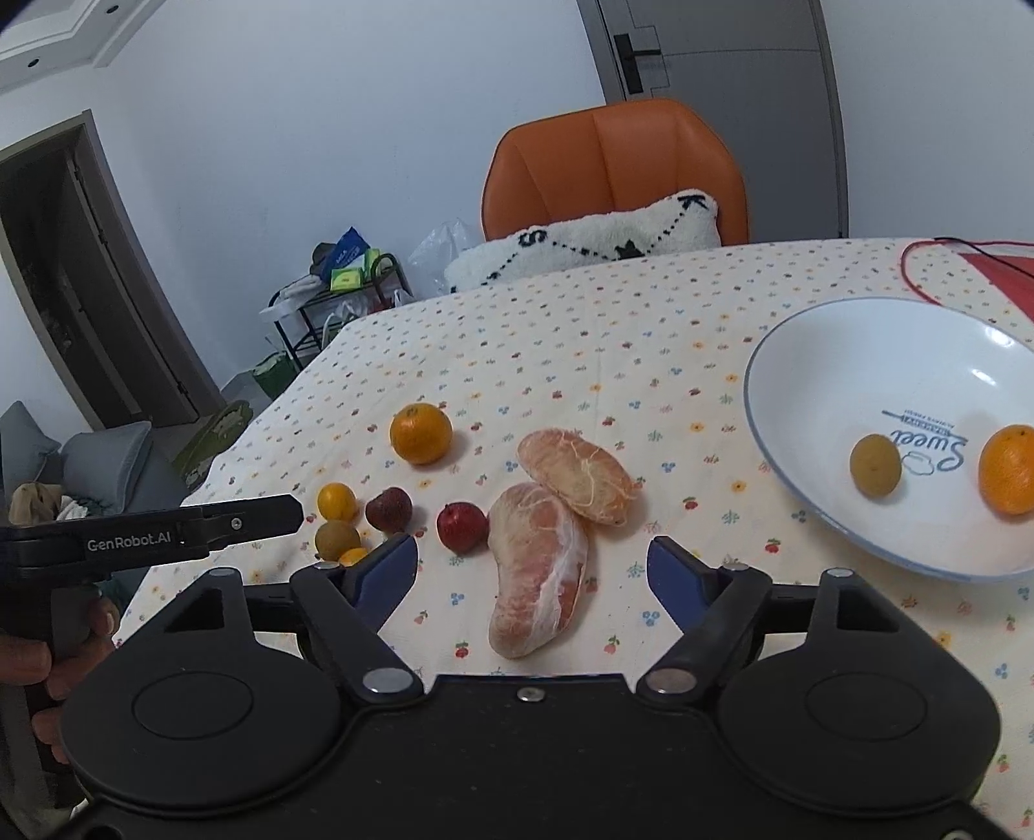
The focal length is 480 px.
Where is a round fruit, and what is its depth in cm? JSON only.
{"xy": [421, 430], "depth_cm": 28.5}
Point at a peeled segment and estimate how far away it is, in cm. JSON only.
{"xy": [536, 541], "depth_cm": 20.5}
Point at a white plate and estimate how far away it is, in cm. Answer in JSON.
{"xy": [928, 377], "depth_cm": 21.6}
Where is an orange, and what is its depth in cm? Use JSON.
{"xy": [335, 503], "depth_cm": 26.7}
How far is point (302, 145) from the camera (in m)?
1.65
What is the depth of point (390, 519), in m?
0.25
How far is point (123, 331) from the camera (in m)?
2.10
